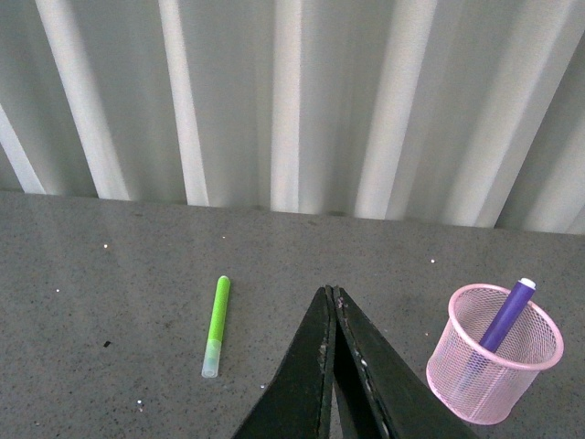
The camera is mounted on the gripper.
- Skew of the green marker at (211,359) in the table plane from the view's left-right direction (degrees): 88°
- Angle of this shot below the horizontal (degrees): 33°
